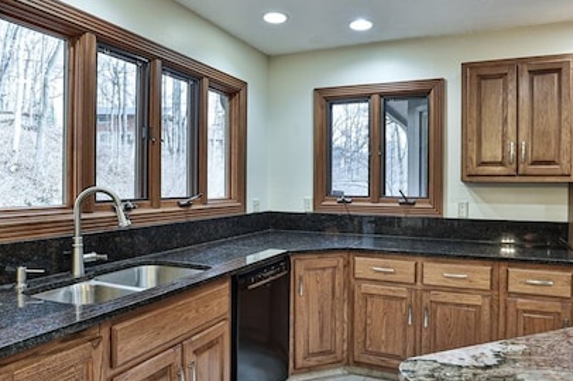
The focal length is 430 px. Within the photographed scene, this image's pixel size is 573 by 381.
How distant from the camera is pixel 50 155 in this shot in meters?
2.13

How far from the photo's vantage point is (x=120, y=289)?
6.84 ft

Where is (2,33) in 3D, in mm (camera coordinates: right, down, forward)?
(-1228, -682, 1919)

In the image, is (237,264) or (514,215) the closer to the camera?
(237,264)

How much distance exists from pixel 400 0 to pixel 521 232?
1.82 metres

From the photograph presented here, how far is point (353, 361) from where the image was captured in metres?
3.03

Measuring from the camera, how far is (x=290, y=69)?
3804 mm

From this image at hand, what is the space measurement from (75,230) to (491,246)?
262 centimetres

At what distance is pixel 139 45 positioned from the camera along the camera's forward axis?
8.11 feet

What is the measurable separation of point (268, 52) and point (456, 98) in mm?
1634

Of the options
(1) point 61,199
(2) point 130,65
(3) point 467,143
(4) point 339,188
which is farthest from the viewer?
(4) point 339,188

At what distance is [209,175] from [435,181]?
173 centimetres

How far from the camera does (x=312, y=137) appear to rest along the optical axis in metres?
3.71

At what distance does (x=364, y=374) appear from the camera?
303 centimetres

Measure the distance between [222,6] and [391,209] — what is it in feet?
6.34

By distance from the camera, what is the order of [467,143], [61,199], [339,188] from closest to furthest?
[61,199] < [467,143] < [339,188]

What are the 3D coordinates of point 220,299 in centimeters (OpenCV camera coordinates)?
(-33, 55, 218)

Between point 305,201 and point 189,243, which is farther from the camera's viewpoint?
point 305,201

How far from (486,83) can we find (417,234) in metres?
1.22

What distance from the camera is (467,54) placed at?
10.4 feet

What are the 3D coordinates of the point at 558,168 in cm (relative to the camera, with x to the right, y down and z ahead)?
(180, -14, 277)

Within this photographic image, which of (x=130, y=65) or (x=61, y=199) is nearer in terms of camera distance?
(x=61, y=199)

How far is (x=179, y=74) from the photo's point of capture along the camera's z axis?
293cm
